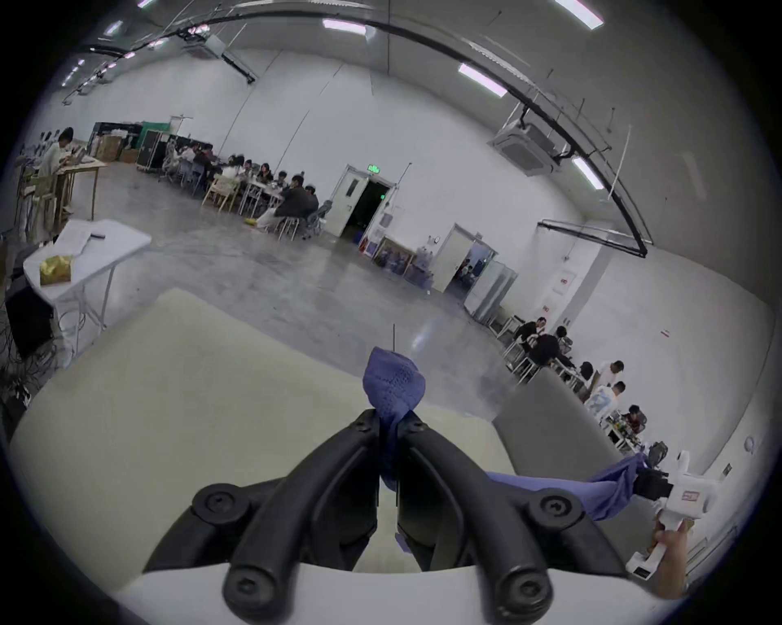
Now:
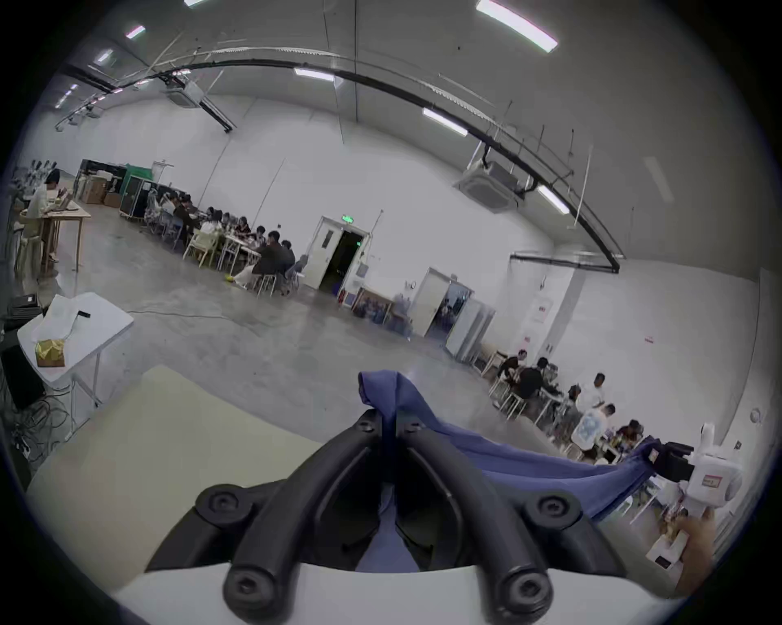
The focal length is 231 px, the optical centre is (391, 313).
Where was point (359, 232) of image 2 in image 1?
[384, 183]
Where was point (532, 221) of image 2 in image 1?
[564, 191]
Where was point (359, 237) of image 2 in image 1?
[385, 188]
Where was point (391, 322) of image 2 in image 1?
[412, 274]
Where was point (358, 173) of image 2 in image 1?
[387, 123]
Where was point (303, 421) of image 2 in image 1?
[321, 358]
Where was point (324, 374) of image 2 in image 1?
[344, 316]
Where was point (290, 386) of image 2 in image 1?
[309, 324]
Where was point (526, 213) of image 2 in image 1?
[559, 181]
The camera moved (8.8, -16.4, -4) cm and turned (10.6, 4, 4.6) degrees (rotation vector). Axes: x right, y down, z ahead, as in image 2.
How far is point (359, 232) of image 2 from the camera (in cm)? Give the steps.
Same point in image 1: (384, 183)
Lens distortion: too large to triangulate
Depth: about 640.7 cm
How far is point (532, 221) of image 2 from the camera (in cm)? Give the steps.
Same point in image 1: (564, 191)
Lens distortion: too large to triangulate
Depth: about 682.6 cm
